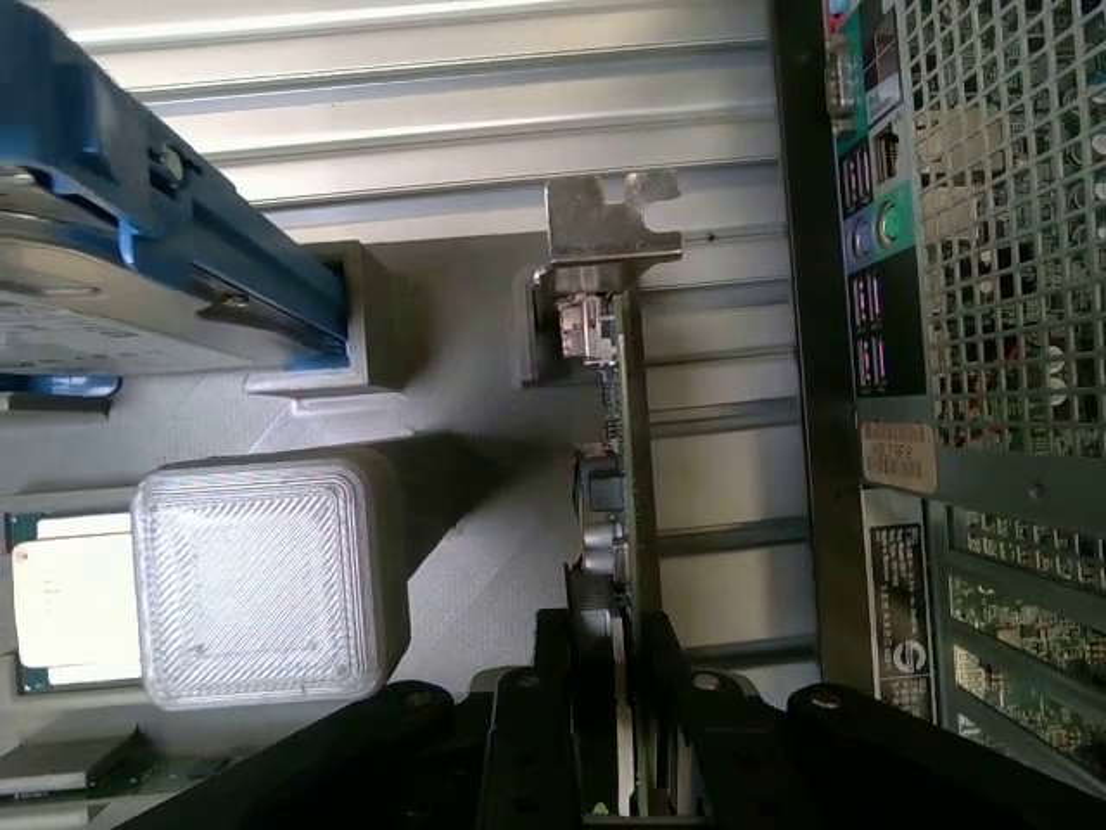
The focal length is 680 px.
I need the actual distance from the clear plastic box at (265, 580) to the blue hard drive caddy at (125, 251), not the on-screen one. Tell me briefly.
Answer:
My estimate is 5 cm.
